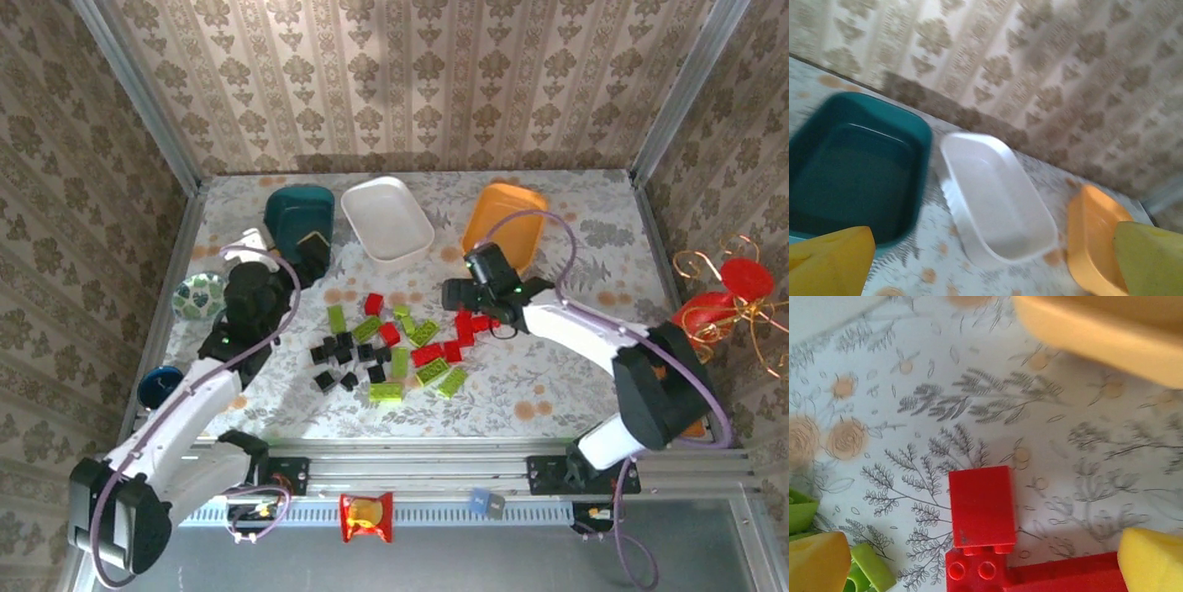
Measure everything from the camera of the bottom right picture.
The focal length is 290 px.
[request] Which one is more distant from the lens: the smooth-sided red brick located at <980, 507> or the spot at <1021, 528>?
[reply] The spot at <1021, 528> lies farther out.
[request] Which one is more distant from the lens: the studded red brick located at <975, 583> or the spot at <963, 352>?
[reply] The spot at <963, 352> lies farther out.
[request] What's the range from the camera to the spot at <823, 430>, in centimetres?
[reply] 20.3 cm or so.
